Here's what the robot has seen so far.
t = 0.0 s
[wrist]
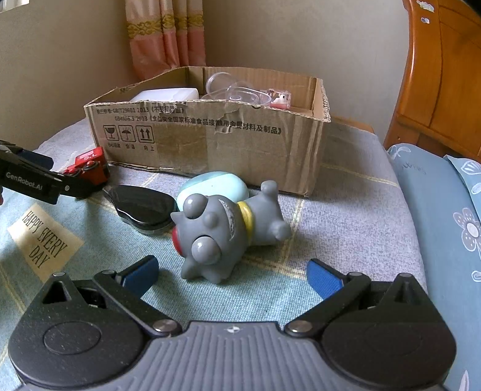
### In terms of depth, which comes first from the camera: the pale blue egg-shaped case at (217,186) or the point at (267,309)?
The point at (267,309).

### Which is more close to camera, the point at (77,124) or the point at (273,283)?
The point at (273,283).

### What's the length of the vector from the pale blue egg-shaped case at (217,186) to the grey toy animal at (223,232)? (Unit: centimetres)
Roughly 6.2 centimeters.

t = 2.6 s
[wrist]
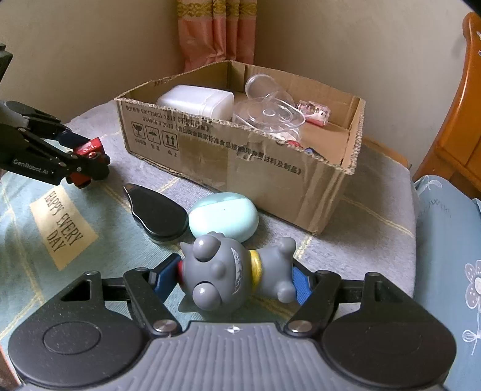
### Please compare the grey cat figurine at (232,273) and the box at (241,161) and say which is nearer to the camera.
The grey cat figurine.

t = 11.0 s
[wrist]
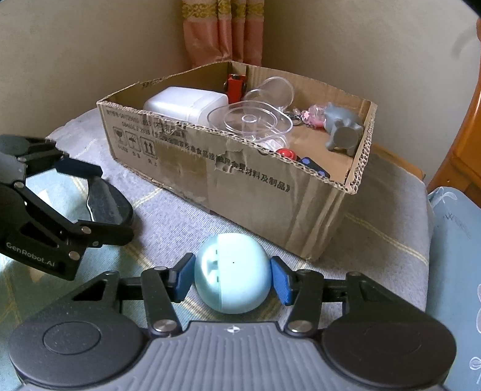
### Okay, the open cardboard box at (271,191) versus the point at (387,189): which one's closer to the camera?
The open cardboard box at (271,191).

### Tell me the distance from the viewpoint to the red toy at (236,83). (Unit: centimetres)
Roughly 28.7 centimeters.

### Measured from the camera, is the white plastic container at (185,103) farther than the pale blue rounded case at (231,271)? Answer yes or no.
Yes.

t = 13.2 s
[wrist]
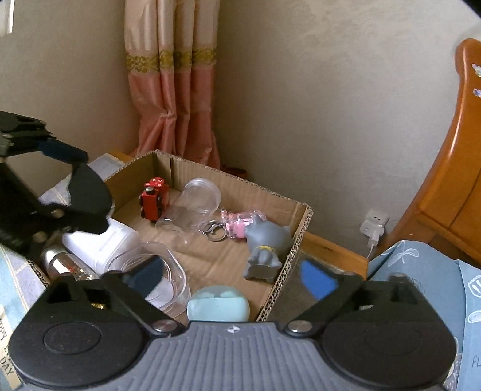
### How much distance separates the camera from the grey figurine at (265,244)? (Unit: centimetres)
Roughly 24.4 centimeters.

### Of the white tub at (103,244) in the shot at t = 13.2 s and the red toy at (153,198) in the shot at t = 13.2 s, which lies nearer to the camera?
The white tub.

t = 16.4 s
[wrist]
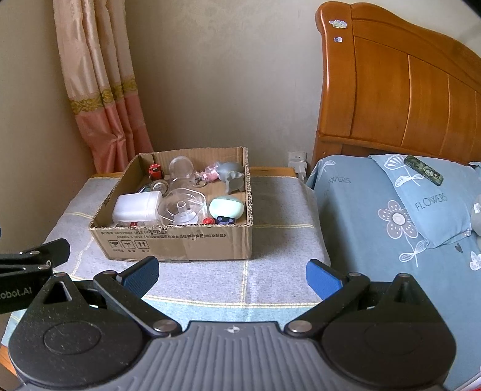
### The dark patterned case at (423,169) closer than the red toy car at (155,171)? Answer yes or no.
No.

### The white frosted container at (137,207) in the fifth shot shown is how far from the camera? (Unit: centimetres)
Roughly 36.0 centimeters.

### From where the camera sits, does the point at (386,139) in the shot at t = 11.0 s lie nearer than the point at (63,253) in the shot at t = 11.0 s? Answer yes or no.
No.

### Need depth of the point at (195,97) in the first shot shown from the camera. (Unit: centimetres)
Roughly 26.7 centimeters.

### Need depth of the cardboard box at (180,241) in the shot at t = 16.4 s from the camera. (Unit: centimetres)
Roughly 31.2 centimeters.

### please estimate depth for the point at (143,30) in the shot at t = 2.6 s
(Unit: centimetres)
Roughly 51.6 centimeters.

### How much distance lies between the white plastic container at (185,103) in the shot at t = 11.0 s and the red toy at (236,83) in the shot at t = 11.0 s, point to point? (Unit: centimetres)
Roughly 9.7 centimeters.

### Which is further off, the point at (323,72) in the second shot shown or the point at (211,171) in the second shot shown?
The point at (323,72) in the second shot shown.

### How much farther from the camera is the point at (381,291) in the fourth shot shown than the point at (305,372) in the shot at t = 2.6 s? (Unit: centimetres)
3.4 centimeters.

